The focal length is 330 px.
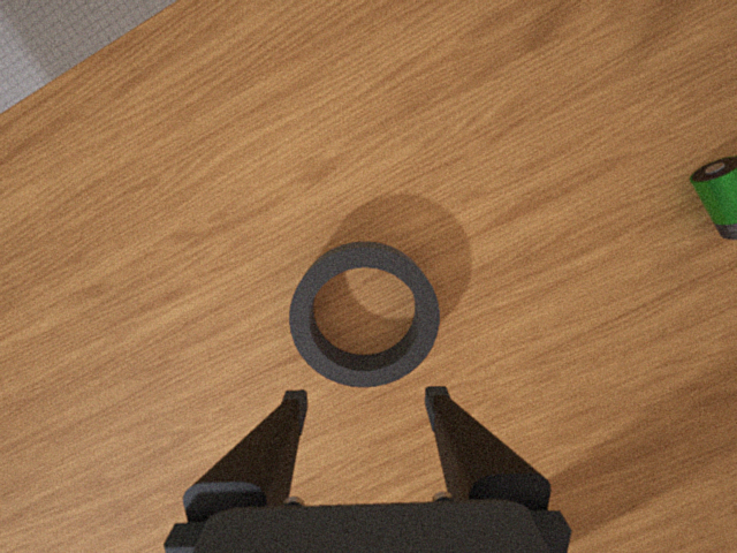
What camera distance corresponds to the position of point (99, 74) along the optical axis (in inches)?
8.01

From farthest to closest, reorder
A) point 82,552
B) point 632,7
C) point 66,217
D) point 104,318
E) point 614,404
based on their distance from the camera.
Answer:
point 82,552
point 614,404
point 104,318
point 66,217
point 632,7

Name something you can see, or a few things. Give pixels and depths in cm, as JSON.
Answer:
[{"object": "battery", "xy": [719, 194], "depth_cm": 21.2}]

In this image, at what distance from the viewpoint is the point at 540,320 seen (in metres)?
0.26

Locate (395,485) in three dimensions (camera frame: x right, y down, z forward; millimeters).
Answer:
(24, 186, 295)

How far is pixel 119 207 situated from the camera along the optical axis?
0.23 meters

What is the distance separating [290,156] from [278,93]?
37mm

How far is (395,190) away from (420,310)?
3.29 inches

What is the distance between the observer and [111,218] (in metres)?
0.23

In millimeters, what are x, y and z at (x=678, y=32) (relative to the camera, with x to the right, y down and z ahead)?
(192, -151, 205)

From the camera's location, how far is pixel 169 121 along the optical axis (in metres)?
0.21

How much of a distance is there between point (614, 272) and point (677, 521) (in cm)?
26.9

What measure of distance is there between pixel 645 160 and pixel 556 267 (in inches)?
3.53

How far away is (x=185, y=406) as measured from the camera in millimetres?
268

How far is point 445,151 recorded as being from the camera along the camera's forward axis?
0.22 m

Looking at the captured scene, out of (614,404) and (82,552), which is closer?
(614,404)

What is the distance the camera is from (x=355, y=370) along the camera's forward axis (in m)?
0.24

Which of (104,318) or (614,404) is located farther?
(614,404)
